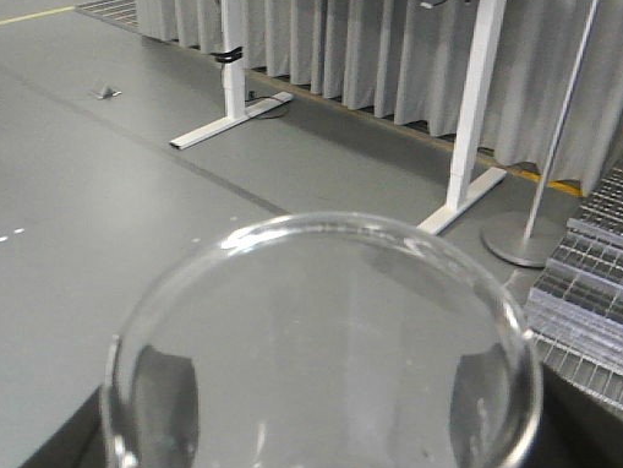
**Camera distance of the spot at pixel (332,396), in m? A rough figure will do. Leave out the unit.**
0.12

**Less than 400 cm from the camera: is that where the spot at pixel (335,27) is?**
yep

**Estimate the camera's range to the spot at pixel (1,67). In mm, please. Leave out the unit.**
3021

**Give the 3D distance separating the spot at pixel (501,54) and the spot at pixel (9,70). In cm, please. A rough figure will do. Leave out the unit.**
230

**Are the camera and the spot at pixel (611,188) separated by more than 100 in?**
nope

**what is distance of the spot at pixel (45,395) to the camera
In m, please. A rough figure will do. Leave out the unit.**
1.39

